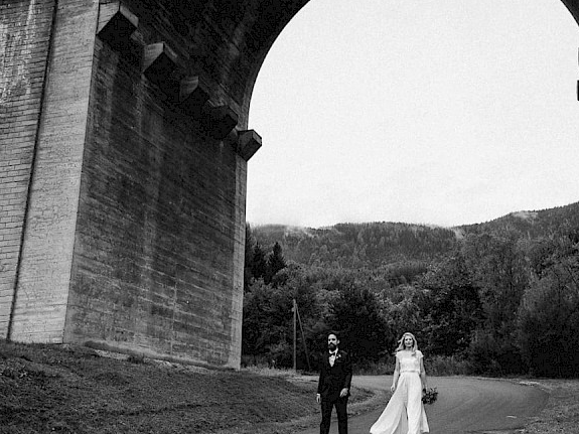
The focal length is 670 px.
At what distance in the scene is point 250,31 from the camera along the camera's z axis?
736 inches

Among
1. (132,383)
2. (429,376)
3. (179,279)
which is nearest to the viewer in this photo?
(132,383)

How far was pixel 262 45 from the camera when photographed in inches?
760

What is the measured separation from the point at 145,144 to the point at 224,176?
357 cm

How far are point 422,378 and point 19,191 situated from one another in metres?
8.40

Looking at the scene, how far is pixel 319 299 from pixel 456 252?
11468mm

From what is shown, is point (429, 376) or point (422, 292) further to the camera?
point (422, 292)

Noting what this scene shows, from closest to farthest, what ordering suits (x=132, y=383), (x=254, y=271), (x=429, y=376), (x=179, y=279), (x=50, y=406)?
(x=50, y=406), (x=132, y=383), (x=179, y=279), (x=429, y=376), (x=254, y=271)

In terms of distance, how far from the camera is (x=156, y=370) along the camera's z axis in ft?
41.9

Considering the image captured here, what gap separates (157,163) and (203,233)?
2431 mm

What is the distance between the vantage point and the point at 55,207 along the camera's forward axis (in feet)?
42.0

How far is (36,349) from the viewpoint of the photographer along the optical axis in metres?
11.4

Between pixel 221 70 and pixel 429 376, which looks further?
pixel 429 376

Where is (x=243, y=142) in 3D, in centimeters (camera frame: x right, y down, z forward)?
(-125, -207, 1882)

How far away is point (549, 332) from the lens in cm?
3021

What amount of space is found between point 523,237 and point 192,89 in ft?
150

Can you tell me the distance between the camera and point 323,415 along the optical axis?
8.13m

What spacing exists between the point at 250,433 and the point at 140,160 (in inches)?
263

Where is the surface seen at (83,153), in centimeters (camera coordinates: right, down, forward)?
(-380, -118, 1300)

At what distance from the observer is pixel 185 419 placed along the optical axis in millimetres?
11050

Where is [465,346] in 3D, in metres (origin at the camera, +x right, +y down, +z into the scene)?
(12.36, 9.13, 45.90)

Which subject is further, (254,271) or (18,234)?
(254,271)

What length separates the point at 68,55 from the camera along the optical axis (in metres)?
13.8
